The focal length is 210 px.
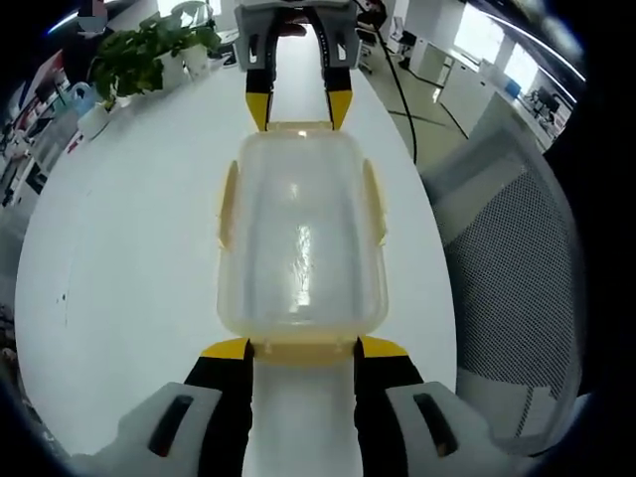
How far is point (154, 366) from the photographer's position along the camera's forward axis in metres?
0.15

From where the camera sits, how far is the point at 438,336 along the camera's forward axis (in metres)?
0.18

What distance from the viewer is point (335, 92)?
0.496 ft

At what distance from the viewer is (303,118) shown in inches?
12.13

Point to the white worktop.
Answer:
(129, 247)

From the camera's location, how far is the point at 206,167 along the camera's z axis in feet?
0.84

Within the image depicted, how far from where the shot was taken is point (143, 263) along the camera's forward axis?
0.641ft

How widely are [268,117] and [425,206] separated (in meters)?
0.22

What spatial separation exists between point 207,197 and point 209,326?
6.02 inches

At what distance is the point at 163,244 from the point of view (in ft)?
0.68

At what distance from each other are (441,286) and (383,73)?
3.23 meters

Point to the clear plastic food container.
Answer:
(300, 238)

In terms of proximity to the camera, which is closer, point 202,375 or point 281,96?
point 202,375

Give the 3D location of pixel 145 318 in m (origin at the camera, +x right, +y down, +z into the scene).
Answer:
(-0.189, 0.088, 0.171)

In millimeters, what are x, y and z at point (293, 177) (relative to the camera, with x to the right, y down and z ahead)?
(-20, -68, 219)

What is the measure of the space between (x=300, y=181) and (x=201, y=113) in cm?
29.0

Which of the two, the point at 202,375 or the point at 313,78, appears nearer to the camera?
the point at 202,375

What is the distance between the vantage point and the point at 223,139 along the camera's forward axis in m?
0.28

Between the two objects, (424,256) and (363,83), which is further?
(363,83)
